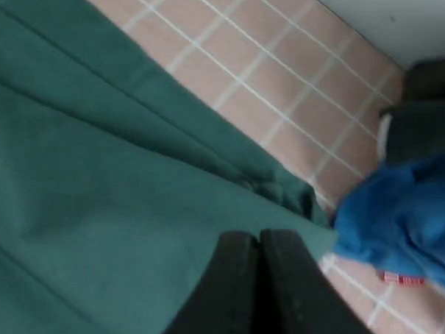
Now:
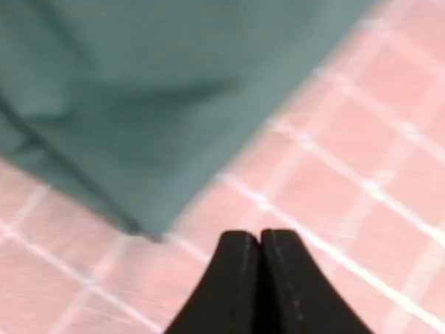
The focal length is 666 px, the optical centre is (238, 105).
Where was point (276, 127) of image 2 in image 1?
out of view
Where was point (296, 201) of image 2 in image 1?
out of view
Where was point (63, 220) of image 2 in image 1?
out of view
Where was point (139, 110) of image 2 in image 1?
out of view
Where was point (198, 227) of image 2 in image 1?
out of view
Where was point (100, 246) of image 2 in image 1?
out of view
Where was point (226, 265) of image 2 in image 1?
on the gripper
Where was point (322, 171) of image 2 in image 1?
out of view
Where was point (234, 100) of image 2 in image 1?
out of view
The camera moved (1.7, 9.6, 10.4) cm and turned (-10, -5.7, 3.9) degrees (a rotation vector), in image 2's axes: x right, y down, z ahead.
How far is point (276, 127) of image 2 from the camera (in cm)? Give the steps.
Same point in image 1: out of view, so can't triangulate
Depth by eye: about 35.1 cm
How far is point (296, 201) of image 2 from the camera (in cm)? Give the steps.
Same point in image 1: out of view, so can't triangulate
Depth by eye: about 34.6 cm
